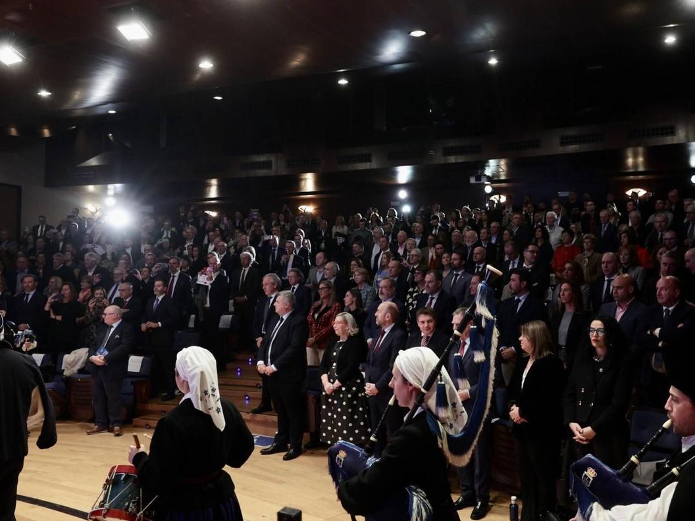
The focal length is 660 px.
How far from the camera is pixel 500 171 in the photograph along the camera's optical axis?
44.2 feet

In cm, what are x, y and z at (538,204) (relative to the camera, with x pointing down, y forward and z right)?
(-97, 1117, 335)

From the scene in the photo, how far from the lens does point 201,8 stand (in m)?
8.25

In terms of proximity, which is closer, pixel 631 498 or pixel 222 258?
pixel 631 498

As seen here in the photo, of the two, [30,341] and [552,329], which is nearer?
[30,341]

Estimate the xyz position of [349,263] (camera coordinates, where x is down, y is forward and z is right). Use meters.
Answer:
(0.04, 10.16, 0.06)

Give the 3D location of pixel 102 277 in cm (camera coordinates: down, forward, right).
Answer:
(26, 1070, -378)

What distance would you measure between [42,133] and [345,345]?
1258cm

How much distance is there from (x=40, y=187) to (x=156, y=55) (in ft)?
30.5

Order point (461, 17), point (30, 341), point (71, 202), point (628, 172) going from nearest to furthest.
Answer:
point (30, 341) < point (461, 17) < point (628, 172) < point (71, 202)

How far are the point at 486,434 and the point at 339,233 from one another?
283 inches

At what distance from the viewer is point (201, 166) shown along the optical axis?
15364 mm

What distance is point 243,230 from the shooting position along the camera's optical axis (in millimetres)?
13232

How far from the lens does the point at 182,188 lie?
16594 mm

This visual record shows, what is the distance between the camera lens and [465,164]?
1304 centimetres

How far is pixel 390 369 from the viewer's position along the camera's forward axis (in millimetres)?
6149

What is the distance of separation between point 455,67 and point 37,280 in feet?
25.2

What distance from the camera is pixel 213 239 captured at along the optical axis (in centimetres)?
1157

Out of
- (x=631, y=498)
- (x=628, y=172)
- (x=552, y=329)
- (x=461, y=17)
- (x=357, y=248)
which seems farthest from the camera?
(x=628, y=172)

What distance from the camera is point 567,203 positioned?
10.4 meters

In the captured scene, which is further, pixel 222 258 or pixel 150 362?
pixel 222 258

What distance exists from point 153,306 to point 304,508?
175 inches

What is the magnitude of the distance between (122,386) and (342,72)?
6100 millimetres
